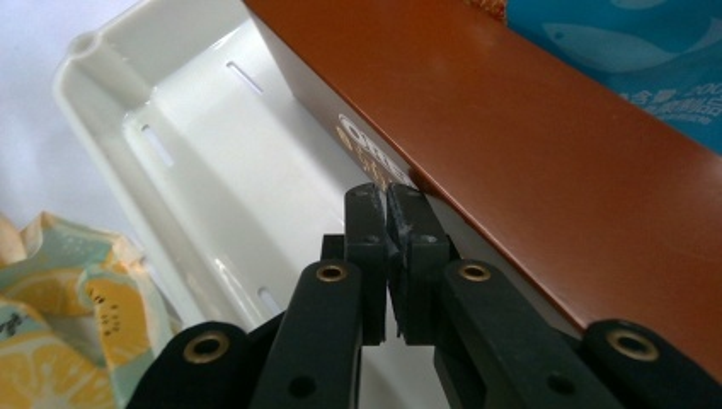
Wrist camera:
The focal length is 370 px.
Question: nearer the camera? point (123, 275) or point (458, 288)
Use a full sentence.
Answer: Between point (123, 275) and point (458, 288), the one that comes first in depth is point (458, 288).

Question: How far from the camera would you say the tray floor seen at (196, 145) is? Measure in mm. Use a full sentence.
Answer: The tray floor seen at (196, 145) is at a depth of 181 millimetres.

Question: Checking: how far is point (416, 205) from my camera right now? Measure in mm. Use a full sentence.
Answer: The estimated depth of point (416, 205) from the camera is 85 millimetres.

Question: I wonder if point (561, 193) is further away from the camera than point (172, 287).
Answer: no

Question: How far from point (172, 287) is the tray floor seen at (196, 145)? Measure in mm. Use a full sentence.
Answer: The Euclidean distance from the tray floor seen at (196, 145) to point (172, 287) measures 92 millimetres.

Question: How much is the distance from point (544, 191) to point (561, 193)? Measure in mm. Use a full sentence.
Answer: From point (544, 191) to point (561, 193) it is 4 millimetres.

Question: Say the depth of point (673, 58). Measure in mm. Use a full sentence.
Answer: From where the picture was taken, point (673, 58) is about 95 millimetres away.

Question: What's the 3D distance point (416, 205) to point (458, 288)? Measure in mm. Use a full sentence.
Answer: The distance from point (416, 205) to point (458, 288) is 25 millimetres.

